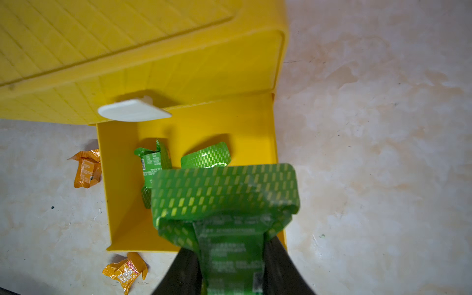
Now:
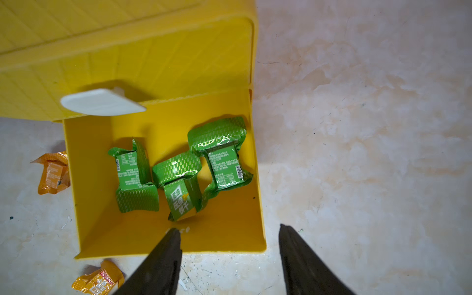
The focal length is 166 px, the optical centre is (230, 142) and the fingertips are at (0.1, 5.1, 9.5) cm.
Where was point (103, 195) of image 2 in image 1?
[130, 191]
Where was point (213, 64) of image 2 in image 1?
[238, 73]
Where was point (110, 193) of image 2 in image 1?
[136, 190]
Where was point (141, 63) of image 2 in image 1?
[172, 73]
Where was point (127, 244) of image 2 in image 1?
[152, 240]
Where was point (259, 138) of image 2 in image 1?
[280, 139]
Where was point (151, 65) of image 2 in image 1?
[181, 75]
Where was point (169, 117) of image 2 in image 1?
[191, 119]
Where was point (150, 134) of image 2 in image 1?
[172, 135]
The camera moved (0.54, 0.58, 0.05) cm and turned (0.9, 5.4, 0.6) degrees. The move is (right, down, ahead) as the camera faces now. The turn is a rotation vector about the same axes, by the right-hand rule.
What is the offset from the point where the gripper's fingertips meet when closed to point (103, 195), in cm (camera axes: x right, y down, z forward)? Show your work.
In image 1: (130, 191)
Lens distortion: small
With the camera's turn undone = (130, 191) rotated by (-0.9, -5.4, -0.6) degrees = (107, 198)
Disparity in x = 107 - 103 = 4 px, too small to triangulate
Depth ≈ 19.5 cm
Right of the camera ≈ -14.9 cm
Down from the camera ≈ 5.8 cm
From the fingertips = (right, down, depth) - fingertips = (-14.9, 5.8, 19.5) - (0.1, 5.1, 9.5) = (-15.0, 0.7, 10.0) cm
Would the fingertips close on that exact spot? no
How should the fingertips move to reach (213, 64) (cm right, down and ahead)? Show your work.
In image 1: (238, 73)
Lens distortion: small
With the camera's turn undone = (238, 73) rotated by (-0.9, -5.4, -0.6) degrees = (222, 76)
Disparity in y = 76 - 64 = 12 px
Pixels from centre = 76 - 142 = -66 px
Depth = (focal length * move down - pixels from centre * move ahead) / disparity = (166 * 0.58 - (-66) * 0.05) / 12 = (96.28 - (-3.3)) / 12 = 99.58 / 12 = 8.3 cm
Right of the camera ≈ -0.9 cm
Down from the camera ≈ -3.6 cm
From the fingertips = (right, down, depth) - fingertips = (-0.9, -3.6, 8.3) - (0.1, 5.1, 9.5) = (-1.0, -8.7, -1.2) cm
Would the fingertips close on that exact spot? no
